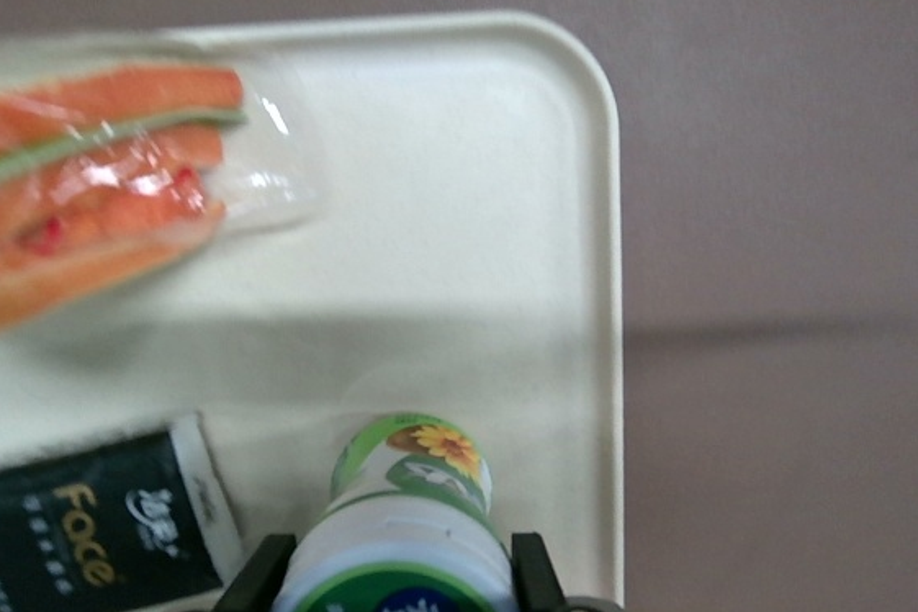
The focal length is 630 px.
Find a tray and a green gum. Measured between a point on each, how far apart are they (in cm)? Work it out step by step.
Tray: at (459, 193), depth ≈ 20.0 cm
Green gum: at (401, 503), depth ≈ 13.4 cm
Difference in the image plane ≈ 8.2 cm
Depth difference = 20.0 - 13.4 = 6.6 cm
Straight-line distance = √(difference in the image plane² + depth difference²) = √(8.2² + 6.6²) = 10.5 cm
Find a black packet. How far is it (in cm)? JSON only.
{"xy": [87, 524], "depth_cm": 18.4}
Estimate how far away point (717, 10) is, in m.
0.194
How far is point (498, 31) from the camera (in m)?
0.190
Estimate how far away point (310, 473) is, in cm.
21.5
